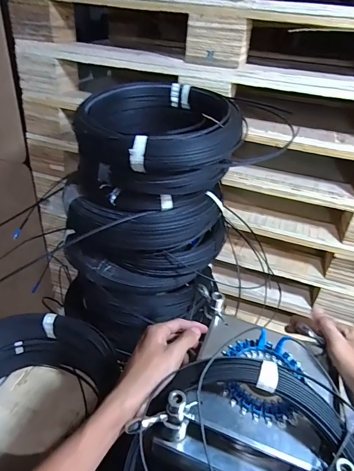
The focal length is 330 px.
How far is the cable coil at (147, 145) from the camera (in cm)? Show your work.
Endpoints: (72, 124), (243, 131)
Physical size ≈ 32.8 cm
Apparent size = √((243 − 72)² + (131 − 124)²) = 171 px
Depth = focal length × physical size / apparent size = 330 × 32.8 / 171 = 63.3 cm
